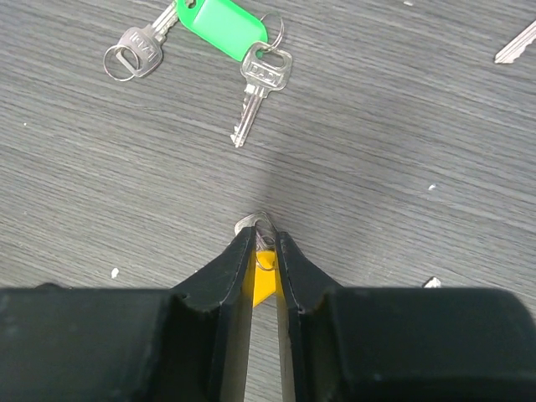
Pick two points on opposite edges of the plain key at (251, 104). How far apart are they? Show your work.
Physical span ≈ 5.2 cm
Endpoints: (235, 145), (274, 48)
Span in pixels = sqrt((274 - 235)^2 + (145 - 48)^2) = 105 px
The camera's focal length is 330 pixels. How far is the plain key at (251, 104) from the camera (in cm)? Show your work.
Distance from the camera = focal length * physical span / span in pixels = 330 * 5.2 / 105 = 16.3 cm
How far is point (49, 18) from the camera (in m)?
0.175
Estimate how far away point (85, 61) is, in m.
0.174
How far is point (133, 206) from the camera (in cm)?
17.6
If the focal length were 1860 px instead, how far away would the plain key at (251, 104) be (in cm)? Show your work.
Distance from the camera = focal length * physical span / span in pixels = 1860 * 5.2 / 105 = 92.1 cm
